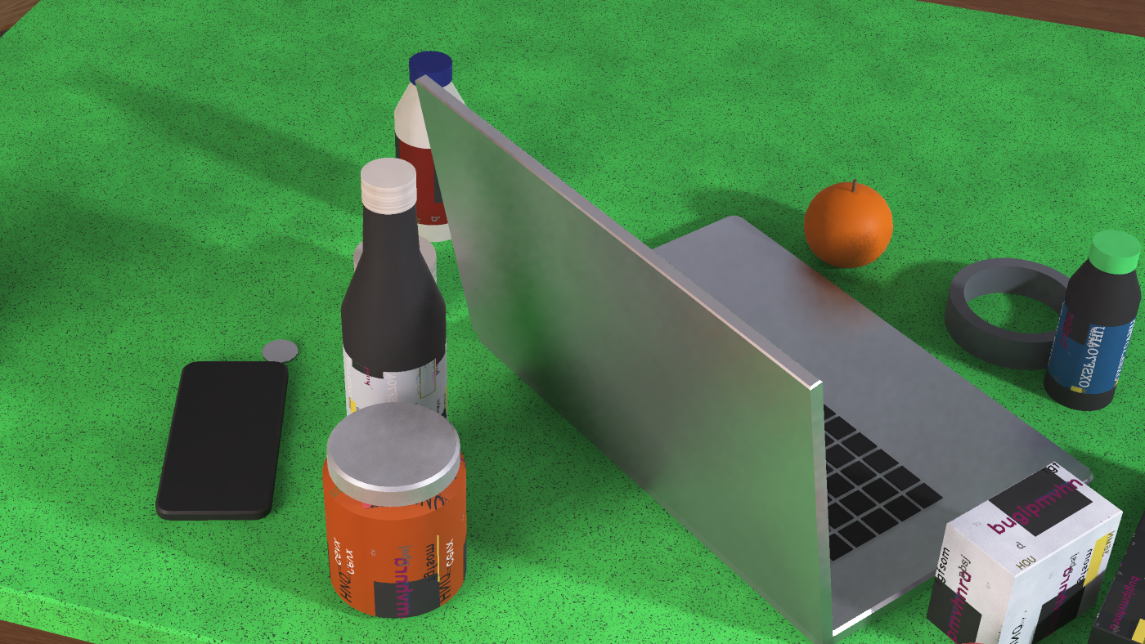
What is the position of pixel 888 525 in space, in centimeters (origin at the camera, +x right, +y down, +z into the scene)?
(19.0, 12.3, 110.9)

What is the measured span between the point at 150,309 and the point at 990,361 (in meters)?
0.576

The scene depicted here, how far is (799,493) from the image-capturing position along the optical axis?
0.960m

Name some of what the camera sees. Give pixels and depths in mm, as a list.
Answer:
- bottle (1095,324): 1174 mm
- laptop (728,384): 962 mm

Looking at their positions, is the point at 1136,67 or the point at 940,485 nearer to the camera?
the point at 940,485

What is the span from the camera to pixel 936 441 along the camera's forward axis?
3.842 feet

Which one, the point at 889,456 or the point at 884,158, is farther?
the point at 884,158

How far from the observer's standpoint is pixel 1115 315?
3.830 ft

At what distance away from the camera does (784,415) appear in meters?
0.927

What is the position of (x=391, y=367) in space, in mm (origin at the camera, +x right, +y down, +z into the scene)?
(-103, 26, 1046)

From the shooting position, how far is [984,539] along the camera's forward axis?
101.0 centimetres

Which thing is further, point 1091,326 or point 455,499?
point 1091,326

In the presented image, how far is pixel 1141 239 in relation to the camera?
1.374 meters

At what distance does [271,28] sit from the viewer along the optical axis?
5.181 feet

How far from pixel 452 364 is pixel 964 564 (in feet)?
1.251

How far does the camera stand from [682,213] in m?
1.381

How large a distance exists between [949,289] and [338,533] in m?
0.515

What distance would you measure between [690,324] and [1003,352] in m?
0.363
